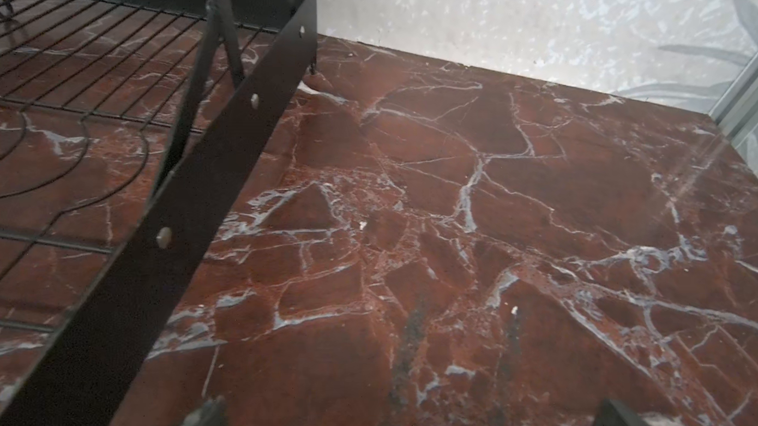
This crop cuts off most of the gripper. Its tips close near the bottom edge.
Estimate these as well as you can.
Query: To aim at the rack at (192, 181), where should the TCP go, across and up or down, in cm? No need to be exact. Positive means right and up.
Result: [-10, 2]
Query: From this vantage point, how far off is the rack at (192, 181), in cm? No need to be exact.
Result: 16
